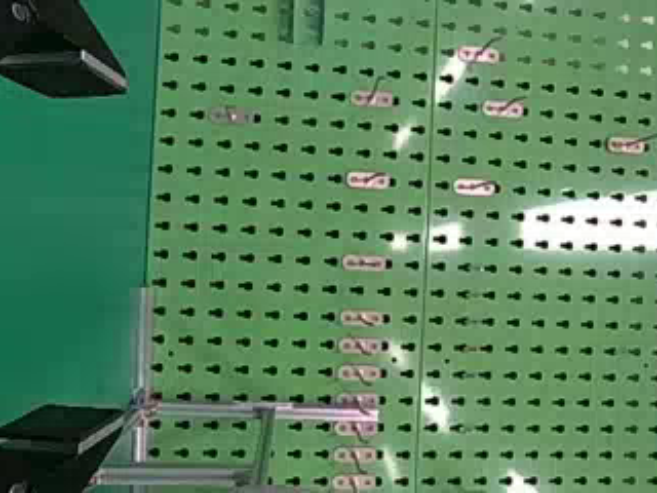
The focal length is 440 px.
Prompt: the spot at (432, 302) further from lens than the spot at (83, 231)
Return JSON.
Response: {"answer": true}

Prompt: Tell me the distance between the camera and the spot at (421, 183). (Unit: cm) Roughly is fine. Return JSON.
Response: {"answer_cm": 83}

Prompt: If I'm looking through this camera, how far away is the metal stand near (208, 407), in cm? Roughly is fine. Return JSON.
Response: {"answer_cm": 77}

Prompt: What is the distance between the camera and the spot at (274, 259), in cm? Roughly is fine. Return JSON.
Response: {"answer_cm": 82}

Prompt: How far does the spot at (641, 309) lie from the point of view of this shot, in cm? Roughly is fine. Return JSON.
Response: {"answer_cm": 85}

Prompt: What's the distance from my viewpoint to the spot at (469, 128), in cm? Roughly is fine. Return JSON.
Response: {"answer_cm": 83}

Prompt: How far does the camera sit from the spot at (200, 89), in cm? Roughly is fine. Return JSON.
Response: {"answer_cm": 81}

